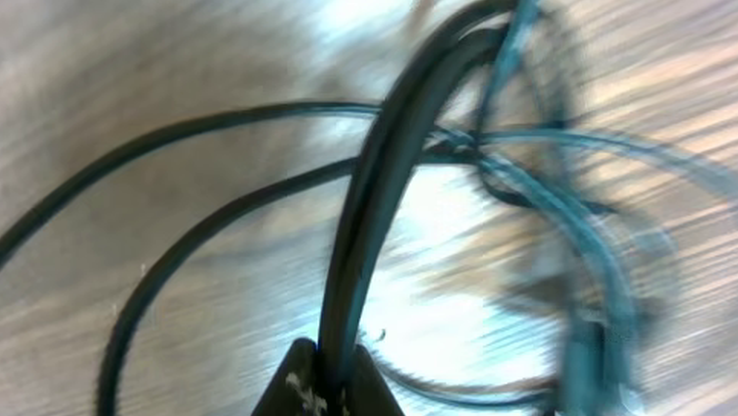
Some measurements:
What distance is the point at x=602, y=167 from the camera at, in cm? Digits only. Answer: 21.0
Now find how far the point at x=627, y=103 is from the point at x=23, y=202. (Unit: cm) Digits only. Answer: 23.2
whether the point at x=23, y=202 is farther from the viewer than the point at x=725, y=0
Answer yes or no. Answer: No.
Is it more than 30 cm from the camera to the point at x=552, y=357? Answer yes or no. Answer: No.
What's the z-distance of the point at x=358, y=149 from the camera, in cm? Digits only. Answer: 18.6
Along the viewing direction, how far away is the point at x=556, y=222, in cm? Digits only. Answer: 21.4
